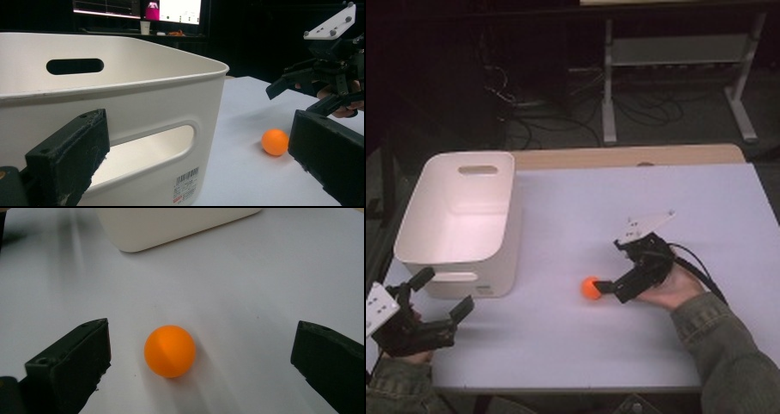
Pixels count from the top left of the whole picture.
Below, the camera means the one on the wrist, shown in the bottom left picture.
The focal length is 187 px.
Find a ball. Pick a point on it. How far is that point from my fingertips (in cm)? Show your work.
Where the fingertips would meet: at (196, 321), depth ≈ 11.2 cm
Ball: at (170, 350), depth ≈ 13.3 cm
Ahead = object depth − fingertip depth = 13.3 − 11.2 = 2.1 cm
Right of the fingertips ≈ -1.7 cm
Down from the fingertips ≈ 2.2 cm
Total distance = √(ahead² + right² + down²) = √(2.1² + (-1.7)² + 2.2²) = 3.5 cm
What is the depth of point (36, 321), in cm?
19.9
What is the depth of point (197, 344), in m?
0.17
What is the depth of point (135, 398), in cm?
14.9
